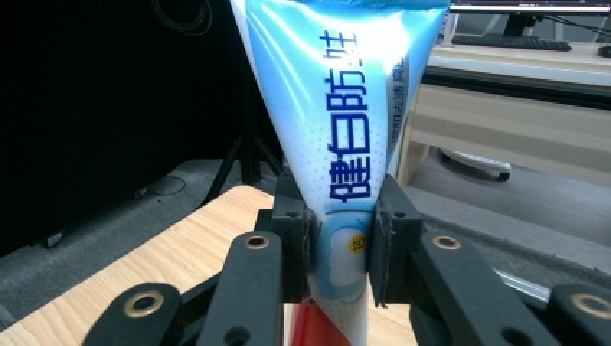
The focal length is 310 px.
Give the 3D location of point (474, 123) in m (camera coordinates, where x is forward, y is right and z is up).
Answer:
(1.286, 0.701, 0.204)

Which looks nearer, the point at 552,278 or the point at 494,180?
the point at 552,278

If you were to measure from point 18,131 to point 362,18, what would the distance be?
134.4cm

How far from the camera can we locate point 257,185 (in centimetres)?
169.0

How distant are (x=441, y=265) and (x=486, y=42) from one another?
5.174ft

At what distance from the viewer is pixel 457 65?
1135 mm

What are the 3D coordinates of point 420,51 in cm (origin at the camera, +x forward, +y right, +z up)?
(7.9, 2.9, 3.1)

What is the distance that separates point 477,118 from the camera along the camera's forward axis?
1272 millimetres

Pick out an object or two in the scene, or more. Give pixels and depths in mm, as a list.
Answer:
- toothpaste tube (339, 108): 76 mm

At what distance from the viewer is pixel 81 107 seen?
45.16 inches

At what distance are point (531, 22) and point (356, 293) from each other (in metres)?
1.899

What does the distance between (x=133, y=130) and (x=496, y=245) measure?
5.296ft

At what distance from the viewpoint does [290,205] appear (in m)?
0.081

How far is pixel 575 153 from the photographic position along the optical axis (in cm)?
113.3

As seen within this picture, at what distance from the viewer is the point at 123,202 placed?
1.537 m

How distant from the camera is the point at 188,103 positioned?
1.536 m

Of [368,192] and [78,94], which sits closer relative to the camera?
[368,192]

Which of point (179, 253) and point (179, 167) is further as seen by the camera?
point (179, 167)
